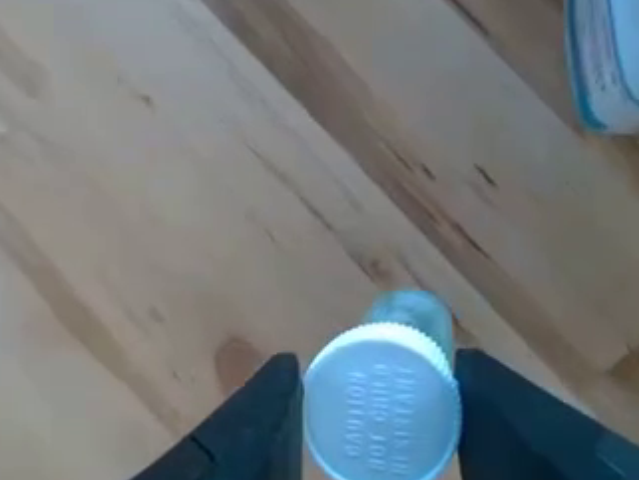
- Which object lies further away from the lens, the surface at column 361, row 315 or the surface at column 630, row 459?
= surface at column 361, row 315
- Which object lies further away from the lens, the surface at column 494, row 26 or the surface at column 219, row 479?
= surface at column 494, row 26
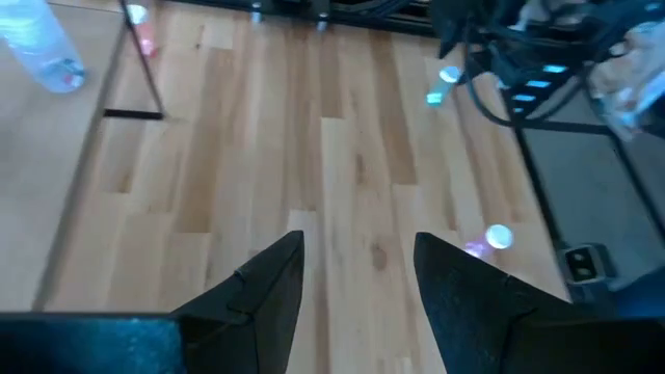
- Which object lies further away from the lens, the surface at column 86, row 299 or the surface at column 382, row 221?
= surface at column 382, row 221
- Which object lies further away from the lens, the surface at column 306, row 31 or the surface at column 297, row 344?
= surface at column 306, row 31
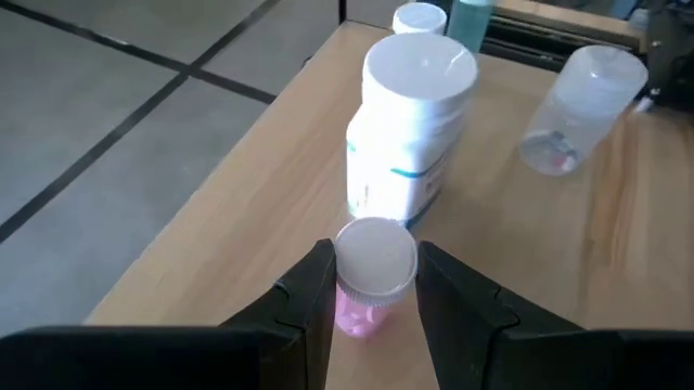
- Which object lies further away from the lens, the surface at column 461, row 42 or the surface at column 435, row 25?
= surface at column 461, row 42
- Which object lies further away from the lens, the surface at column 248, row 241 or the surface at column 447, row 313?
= surface at column 248, row 241
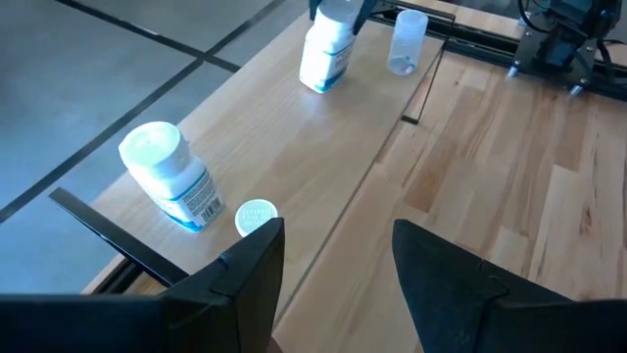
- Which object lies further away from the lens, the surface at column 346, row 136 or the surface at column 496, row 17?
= surface at column 496, row 17
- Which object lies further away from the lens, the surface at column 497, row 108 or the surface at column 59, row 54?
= surface at column 59, row 54
